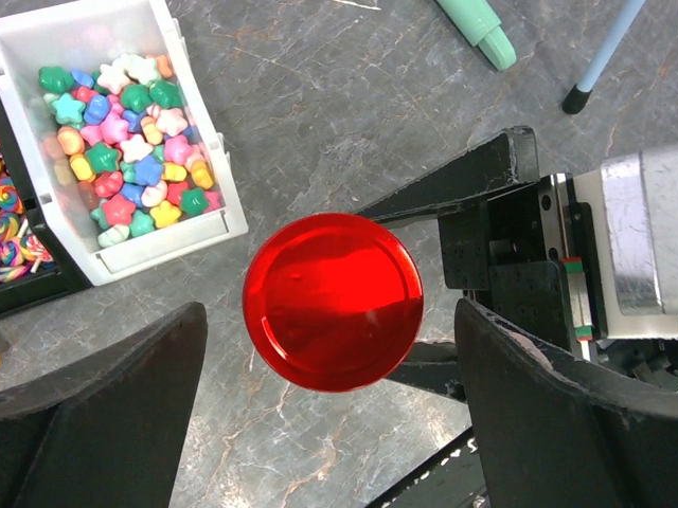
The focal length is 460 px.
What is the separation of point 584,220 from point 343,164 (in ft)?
0.877

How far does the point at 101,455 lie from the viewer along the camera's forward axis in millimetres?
82

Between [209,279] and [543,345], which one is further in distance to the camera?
[209,279]

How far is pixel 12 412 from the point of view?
2.66 inches

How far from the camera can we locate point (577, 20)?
18.61 inches

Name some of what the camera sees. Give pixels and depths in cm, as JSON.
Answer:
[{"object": "white bin", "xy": [215, 180], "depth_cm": 33.7}, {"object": "candies", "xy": [127, 148], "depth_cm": 34.7}, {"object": "round red lid", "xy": [334, 302], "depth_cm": 15.5}]

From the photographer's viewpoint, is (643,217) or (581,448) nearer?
(581,448)

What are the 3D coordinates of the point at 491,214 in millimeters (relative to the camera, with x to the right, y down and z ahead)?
(70, -18, 212)

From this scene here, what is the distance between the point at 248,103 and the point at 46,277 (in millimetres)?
211

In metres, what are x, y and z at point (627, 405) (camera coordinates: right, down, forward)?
(0.044, 0.023, 0.069)

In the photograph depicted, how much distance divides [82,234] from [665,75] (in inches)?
22.82

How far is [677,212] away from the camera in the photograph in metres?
0.106

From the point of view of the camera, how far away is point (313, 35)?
1.367 ft

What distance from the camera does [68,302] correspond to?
35.4 cm

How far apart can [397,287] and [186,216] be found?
0.830ft

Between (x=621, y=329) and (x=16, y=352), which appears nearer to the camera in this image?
(x=621, y=329)

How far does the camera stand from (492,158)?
167 mm

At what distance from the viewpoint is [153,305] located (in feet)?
1.199
